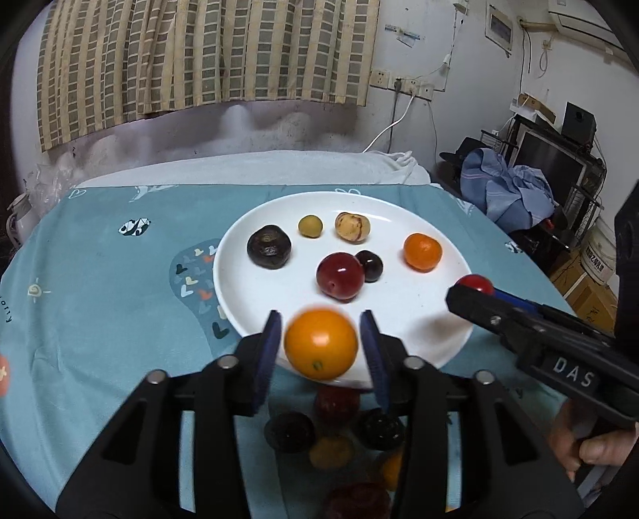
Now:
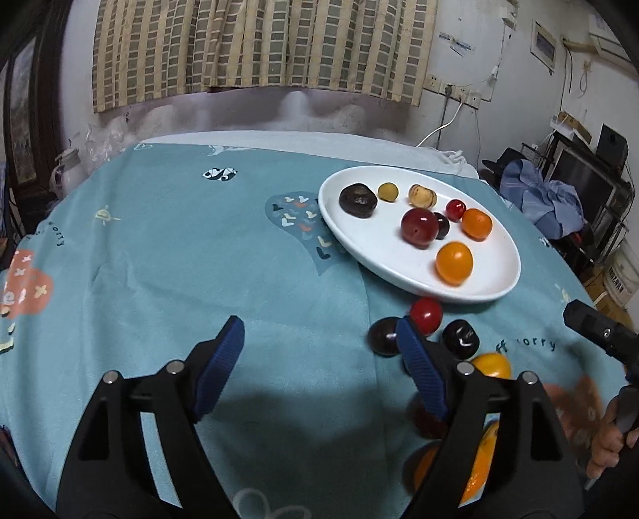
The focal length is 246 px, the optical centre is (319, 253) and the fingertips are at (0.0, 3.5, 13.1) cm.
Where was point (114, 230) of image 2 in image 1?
[46, 305]
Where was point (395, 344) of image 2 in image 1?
[298, 442]
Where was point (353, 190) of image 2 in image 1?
[261, 237]
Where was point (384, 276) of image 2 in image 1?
[279, 364]
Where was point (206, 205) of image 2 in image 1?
[119, 269]
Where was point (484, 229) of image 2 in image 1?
[430, 259]
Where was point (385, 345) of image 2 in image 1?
[286, 443]
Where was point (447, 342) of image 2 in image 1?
[362, 437]
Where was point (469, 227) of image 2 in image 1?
[411, 257]
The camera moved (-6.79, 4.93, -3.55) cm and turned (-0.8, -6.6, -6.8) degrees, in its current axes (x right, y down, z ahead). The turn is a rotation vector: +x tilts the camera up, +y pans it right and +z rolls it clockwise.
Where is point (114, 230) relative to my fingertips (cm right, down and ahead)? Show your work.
Same point in image 1: (46, 305)
Lens distortion: too large to triangulate
Depth by eye ≈ 21.0 cm
Right of the camera ≈ -23.9 cm
Down from the camera ≈ -2.7 cm
From the fingertips = (right, down, depth) - fingertips = (-23.9, -2.7, 21.0) - (0.0, 3.5, 13.1) = (-23.9, -6.2, 7.9) cm
Would closing now pinch that exact spot? no
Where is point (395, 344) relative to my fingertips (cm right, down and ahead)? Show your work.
Same point in image 1: (298, 442)
Lens distortion: too large to triangulate
Depth by eye ≈ 15.1 cm
Right of the camera ≈ 5.1 cm
Down from the camera ≈ 6.1 cm
From the fingertips = (right, down, depth) - fingertips = (5.1, 6.1, 15.1) - (0.0, 3.5, 13.1) = (5.1, 2.6, 2.0) cm
Would closing now pinch that exact spot? no
